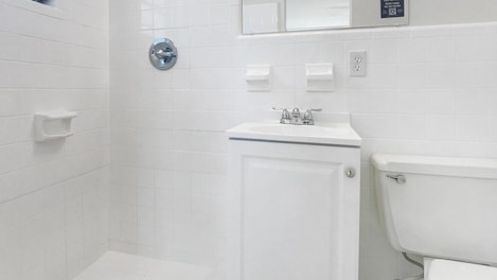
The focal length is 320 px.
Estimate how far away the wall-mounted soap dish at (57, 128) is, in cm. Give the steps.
Edges: (33, 126), (72, 126)
Real size ≈ 18.6 cm
Apparent size = 72 - 33 = 39 px
Distance = focal length * real size / apparent size = 320 * 18.6 / 39 = 152.6 cm
